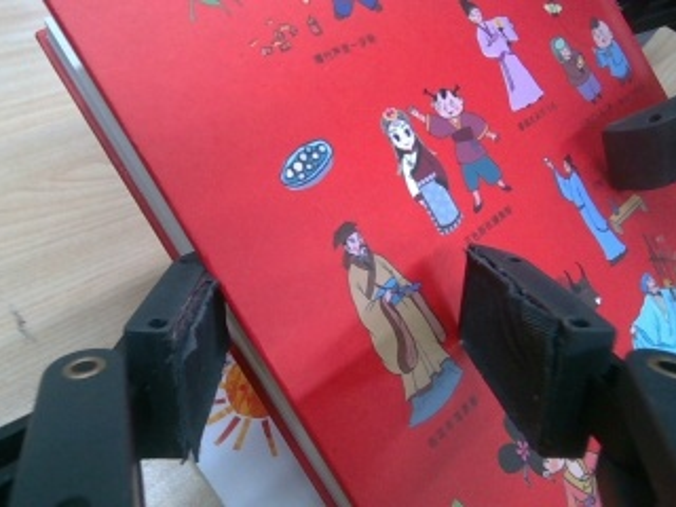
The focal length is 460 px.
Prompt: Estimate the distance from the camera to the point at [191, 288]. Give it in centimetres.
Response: 7.3 centimeters

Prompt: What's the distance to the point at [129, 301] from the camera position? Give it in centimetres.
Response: 17.9 centimeters

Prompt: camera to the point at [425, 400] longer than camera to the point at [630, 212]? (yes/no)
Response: no

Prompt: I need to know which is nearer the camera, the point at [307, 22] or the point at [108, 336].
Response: the point at [307, 22]

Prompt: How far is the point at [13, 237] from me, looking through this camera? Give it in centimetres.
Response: 18.0 centimeters

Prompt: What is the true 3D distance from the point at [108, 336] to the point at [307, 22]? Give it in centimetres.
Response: 13.6 centimeters

